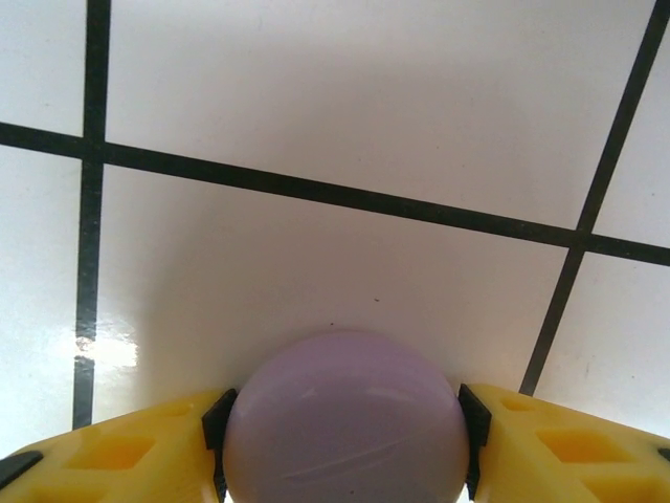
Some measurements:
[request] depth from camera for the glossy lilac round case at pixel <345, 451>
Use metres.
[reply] The camera is 0.076 m from the glossy lilac round case at pixel <345, 451>.
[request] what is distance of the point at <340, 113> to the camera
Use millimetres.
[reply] Maybe 77 mm.
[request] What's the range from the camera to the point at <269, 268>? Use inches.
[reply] Close to 3.3 in.
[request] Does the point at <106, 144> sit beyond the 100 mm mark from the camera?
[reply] no
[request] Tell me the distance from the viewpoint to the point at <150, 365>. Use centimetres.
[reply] It's roughly 8.8 cm from the lens.
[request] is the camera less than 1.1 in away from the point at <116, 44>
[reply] no
